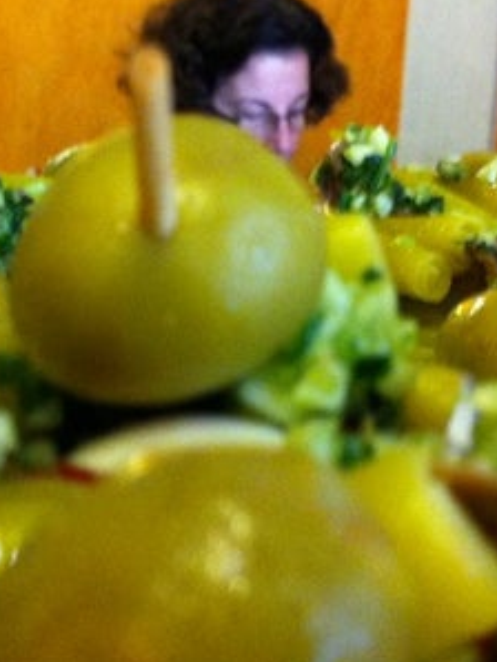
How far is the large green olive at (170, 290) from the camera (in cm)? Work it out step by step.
Edges: (8, 269), (325, 269)
Actual span ≈ 2.2 cm
Apparent span = 325 - 8 = 317 px
Focal length ≈ 1950 px
Depth = focal length × actual span / apparent span = 1950 × 2.2 / 317 = 13.5 cm
